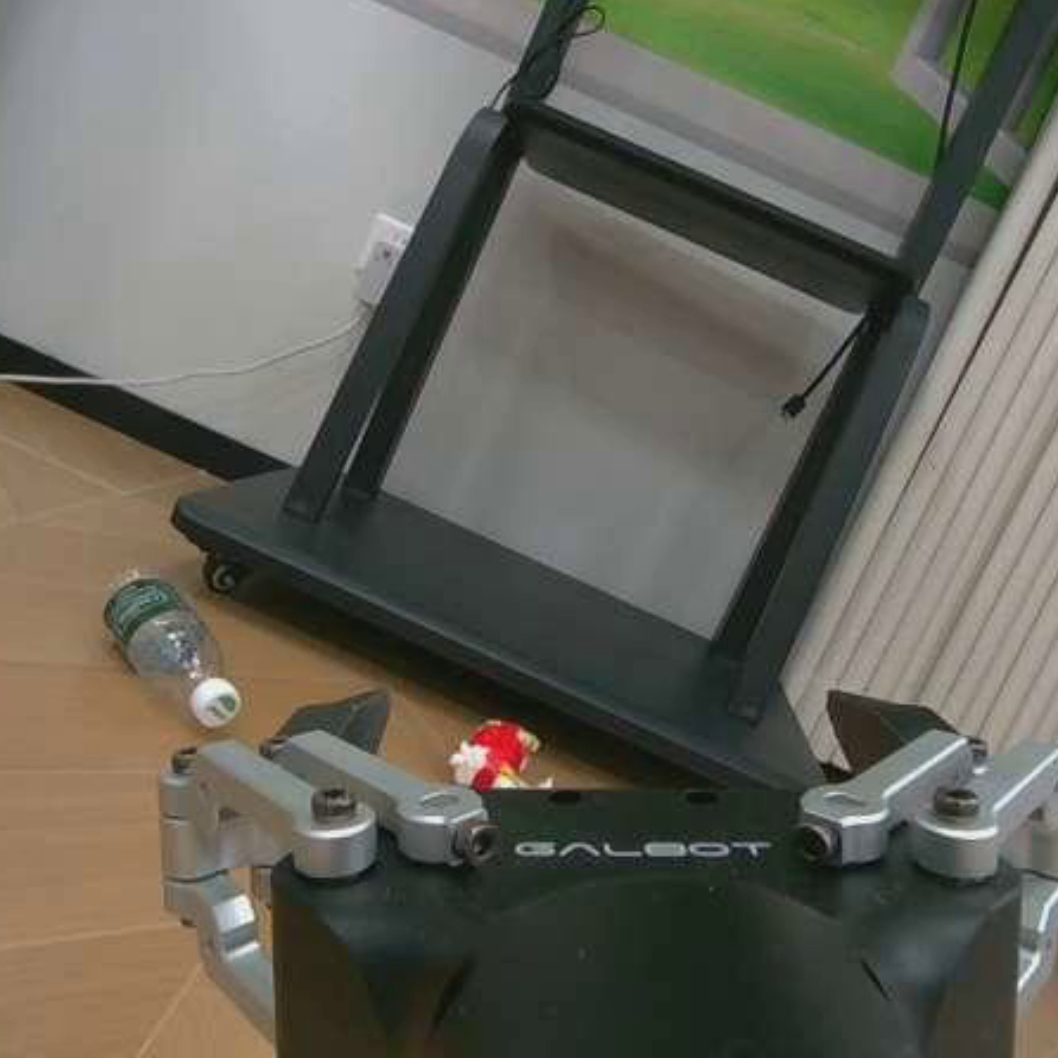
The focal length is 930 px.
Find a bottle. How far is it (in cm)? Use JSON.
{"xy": [162, 636], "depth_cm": 70.2}
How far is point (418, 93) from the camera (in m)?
1.259
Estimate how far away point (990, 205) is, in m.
1.244
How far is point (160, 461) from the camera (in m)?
1.291
